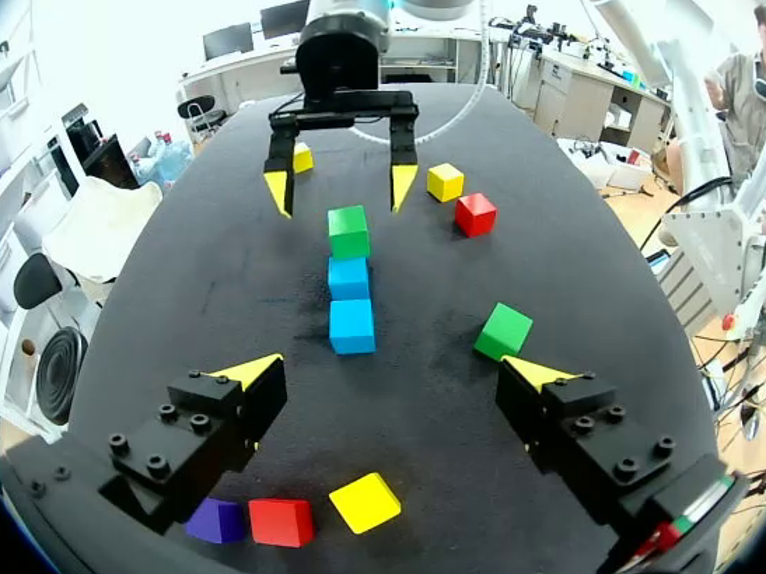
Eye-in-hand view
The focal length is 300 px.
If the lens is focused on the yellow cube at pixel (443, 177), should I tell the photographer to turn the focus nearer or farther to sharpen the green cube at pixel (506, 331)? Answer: nearer
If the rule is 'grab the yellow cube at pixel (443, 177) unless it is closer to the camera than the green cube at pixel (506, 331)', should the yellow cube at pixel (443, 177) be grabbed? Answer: yes
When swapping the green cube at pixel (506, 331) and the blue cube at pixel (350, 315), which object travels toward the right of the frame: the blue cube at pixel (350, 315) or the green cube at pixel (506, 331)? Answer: the blue cube
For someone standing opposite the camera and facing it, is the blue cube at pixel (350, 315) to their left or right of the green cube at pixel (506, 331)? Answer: right
